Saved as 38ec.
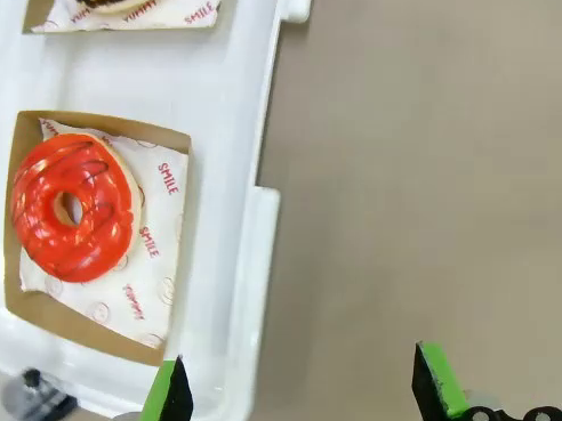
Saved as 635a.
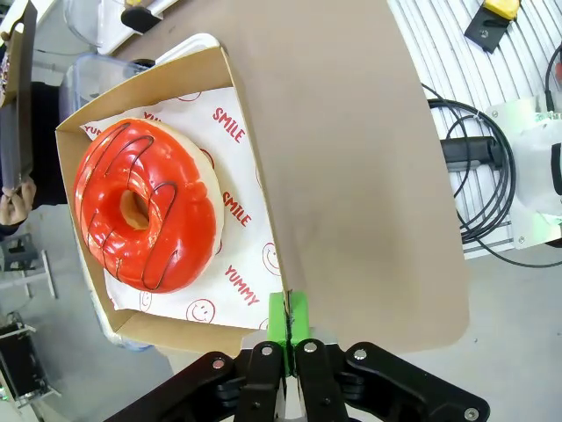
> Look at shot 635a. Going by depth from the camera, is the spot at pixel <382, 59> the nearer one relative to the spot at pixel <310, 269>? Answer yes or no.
Yes.
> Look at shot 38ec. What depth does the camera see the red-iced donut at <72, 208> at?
Looks like 25.1 centimeters.
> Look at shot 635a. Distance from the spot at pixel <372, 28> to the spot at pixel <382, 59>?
The distance is about 4.8 centimeters.
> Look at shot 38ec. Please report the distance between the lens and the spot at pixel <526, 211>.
The spot at pixel <526, 211> sits about 24.1 centimeters away.
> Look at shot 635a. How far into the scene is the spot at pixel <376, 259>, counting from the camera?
Estimated at 39.9 centimeters.
